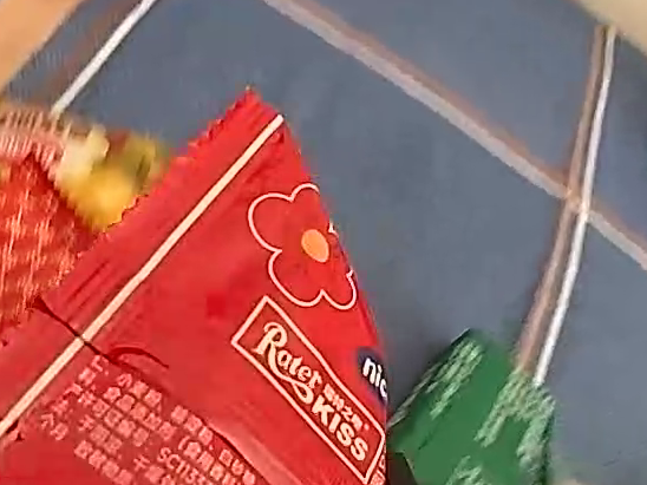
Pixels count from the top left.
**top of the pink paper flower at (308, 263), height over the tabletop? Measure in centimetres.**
The top of the pink paper flower at (308, 263) is 12.1 cm above the tabletop.

